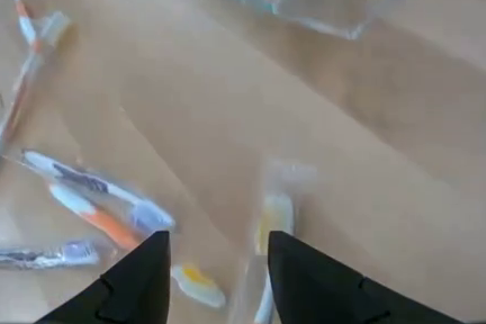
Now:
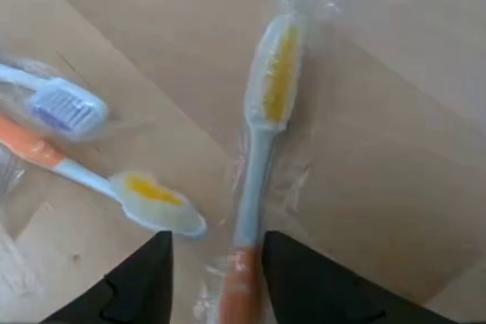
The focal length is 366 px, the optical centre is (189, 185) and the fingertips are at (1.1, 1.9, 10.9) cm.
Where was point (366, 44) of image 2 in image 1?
[325, 211]
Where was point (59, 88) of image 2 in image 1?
[149, 206]
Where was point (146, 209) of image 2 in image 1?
[192, 287]
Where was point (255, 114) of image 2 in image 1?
[259, 239]
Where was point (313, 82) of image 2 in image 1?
[304, 227]
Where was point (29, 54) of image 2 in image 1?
[132, 182]
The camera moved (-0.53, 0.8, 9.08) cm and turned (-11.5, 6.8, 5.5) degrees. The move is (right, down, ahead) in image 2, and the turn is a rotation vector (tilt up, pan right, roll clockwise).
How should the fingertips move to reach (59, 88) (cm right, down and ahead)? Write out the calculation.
Same point in image 1: (149, 206)
Lens distortion: small
Corrected for the turn = (149, 206) rotated by (11.5, -6.8, -5.5) degrees = (102, 138)
Disparity in y = 138 - 88 = 50 px
Pixels from centre = 138 - 185 = -47 px
Depth = (focal length * move down - pixels from centre * move ahead) / disparity = (366 * 0.8 - (-47) * 9.08) / 50 = (292.8 - (-426.76)) / 50 = 719.56 / 50 = 14.4 cm
Right of the camera = (x - centre x) * depth / focal length = (59 - 189) * 14.4 / 366 = -5.1 cm
Down from the camera = (y - centre y) * depth / focal length = (88 - 185) * 14.4 / 366 = -3.8 cm
Offset = (right, down, depth) - fingertips = (-5.1, -3.8, 14.4) - (1.1, 1.9, 10.9) = (-6.2, -5.7, 3.5) cm
If I closed now, would that point be between the fingertips? no
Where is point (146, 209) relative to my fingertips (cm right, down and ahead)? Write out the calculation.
Same point in image 1: (192, 287)
Lens distortion: small, but the parallax is too slight for a reliable depth
Depth by eye: about 12.2 cm
Right of the camera = (x - centre x) * depth / focal length = (146 - 189) * 12.2 / 366 = -1.4 cm
Down from the camera = (y - centre y) * depth / focal length = (209 - 185) * 12.2 / 366 = 0.8 cm
Offset = (right, down, depth) - fingertips = (-1.4, 0.8, 12.2) - (1.1, 1.9, 10.9) = (-2.5, -1.1, 1.3) cm
If I closed now, would that point be between the fingertips? no
